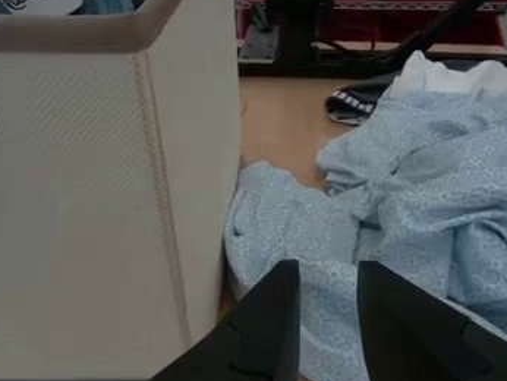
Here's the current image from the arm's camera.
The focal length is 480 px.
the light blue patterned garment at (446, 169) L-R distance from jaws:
3.6 inches right.
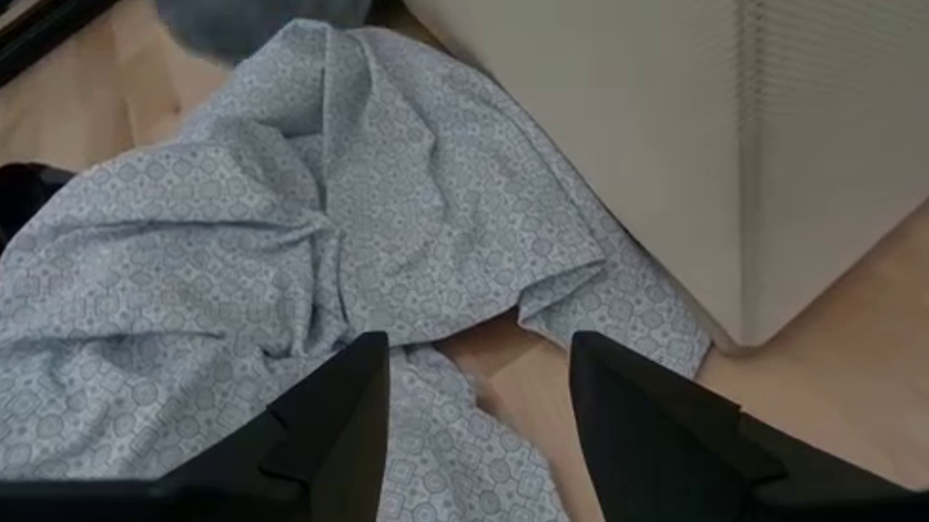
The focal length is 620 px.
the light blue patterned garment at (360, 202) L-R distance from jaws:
1.5 inches left.
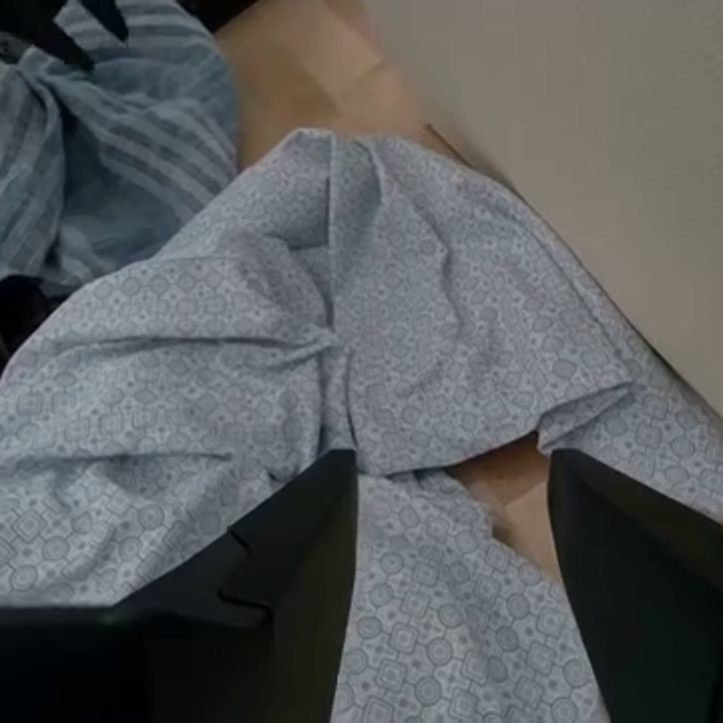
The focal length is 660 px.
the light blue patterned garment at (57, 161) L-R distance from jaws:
8.9 inches left.
